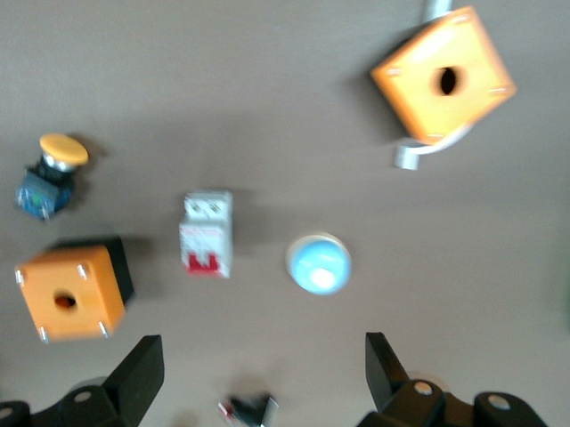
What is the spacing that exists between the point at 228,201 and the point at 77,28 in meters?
0.20

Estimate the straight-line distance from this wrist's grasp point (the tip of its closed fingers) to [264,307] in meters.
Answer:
0.25

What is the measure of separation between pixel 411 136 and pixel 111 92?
0.29m

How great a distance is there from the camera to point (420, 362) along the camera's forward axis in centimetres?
44.1

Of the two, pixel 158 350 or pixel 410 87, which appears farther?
pixel 410 87

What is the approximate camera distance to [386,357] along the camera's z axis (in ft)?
0.41

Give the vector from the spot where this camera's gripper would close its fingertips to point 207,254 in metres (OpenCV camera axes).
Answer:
(-0.061, -0.024, 0.144)

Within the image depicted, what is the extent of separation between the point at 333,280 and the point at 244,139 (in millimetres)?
166

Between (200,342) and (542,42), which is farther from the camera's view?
(200,342)

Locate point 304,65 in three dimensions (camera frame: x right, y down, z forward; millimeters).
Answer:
(16, -137, 314)

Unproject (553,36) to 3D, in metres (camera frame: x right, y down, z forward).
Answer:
(0.244, -0.163, 0.313)

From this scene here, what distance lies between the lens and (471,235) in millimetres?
380

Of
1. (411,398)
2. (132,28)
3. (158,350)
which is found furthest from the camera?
(132,28)

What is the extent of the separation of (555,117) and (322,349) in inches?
14.01

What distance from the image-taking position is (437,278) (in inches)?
15.68

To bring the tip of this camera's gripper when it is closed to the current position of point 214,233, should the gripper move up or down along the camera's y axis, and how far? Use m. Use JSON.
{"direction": "up", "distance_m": 0.043}

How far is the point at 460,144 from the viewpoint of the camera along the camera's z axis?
1.130 ft

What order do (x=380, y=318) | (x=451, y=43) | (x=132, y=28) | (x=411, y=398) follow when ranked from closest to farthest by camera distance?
1. (x=411, y=398)
2. (x=451, y=43)
3. (x=132, y=28)
4. (x=380, y=318)

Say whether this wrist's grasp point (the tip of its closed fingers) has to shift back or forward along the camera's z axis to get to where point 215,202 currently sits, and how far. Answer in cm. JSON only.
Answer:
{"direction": "forward", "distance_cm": 15.4}

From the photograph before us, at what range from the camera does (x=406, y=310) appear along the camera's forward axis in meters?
0.41

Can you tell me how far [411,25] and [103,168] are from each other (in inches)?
12.60

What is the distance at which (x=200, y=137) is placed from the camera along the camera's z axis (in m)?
0.33

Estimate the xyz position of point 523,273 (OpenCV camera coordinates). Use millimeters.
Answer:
(276, 69, 400)

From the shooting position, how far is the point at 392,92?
27.2cm

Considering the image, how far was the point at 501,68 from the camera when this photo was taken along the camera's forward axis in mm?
321

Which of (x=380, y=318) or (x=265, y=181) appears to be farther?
(x=380, y=318)

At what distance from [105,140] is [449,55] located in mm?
312
